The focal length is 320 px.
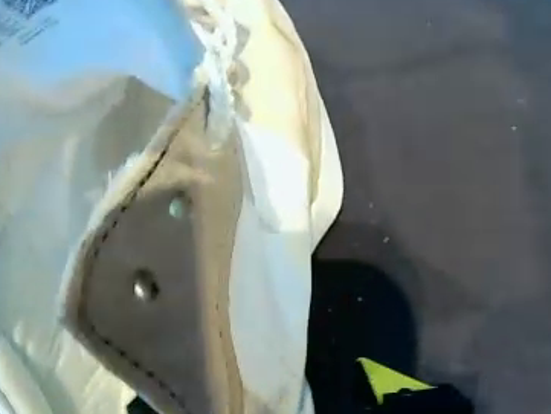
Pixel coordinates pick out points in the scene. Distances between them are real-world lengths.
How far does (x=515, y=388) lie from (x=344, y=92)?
0.576 feet

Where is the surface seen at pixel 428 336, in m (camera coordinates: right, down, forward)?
(0.067, 0.056, 0.121)

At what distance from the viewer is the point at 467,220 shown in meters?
0.13

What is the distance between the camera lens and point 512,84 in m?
0.14

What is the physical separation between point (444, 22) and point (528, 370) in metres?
0.21

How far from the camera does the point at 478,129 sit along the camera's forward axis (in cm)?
14.2

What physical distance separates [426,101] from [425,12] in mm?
78

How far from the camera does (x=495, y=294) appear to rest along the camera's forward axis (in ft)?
0.39

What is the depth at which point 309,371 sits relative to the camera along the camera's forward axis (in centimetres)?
12.8

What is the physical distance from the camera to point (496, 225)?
128 millimetres

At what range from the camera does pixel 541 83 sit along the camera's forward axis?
142 mm

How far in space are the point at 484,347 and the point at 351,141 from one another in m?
0.12

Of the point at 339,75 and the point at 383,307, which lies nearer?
the point at 383,307

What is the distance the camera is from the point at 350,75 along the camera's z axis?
0.16m

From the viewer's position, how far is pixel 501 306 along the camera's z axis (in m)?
0.12

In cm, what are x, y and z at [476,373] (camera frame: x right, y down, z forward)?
(9.2, 7.4, 11.1)

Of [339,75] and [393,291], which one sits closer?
[393,291]

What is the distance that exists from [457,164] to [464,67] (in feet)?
0.22

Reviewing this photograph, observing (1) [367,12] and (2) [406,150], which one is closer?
(2) [406,150]

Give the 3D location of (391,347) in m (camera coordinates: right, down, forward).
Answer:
(0.050, 0.061, 0.124)

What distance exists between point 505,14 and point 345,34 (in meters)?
0.13
